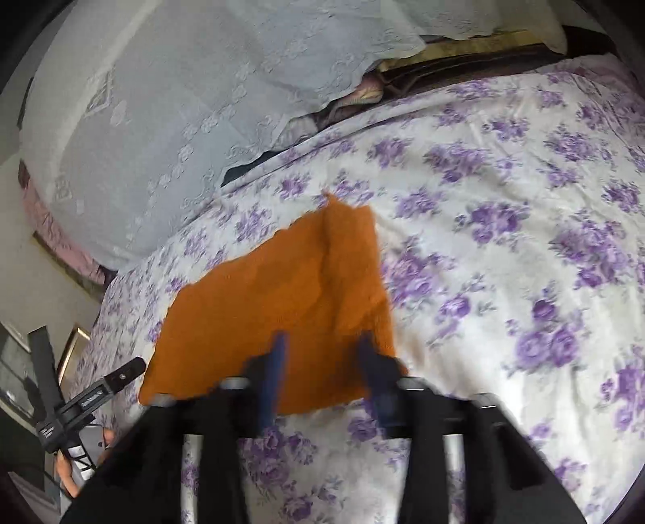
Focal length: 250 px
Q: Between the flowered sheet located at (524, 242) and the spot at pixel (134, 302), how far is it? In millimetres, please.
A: Approximately 778 millimetres.
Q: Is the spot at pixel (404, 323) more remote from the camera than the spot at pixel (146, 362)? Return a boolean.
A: false
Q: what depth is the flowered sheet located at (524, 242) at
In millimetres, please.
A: Roughly 129 millimetres.
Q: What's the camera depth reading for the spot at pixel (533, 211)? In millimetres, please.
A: Close to 134 millimetres.
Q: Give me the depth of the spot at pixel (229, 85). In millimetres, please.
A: Around 400 millimetres.
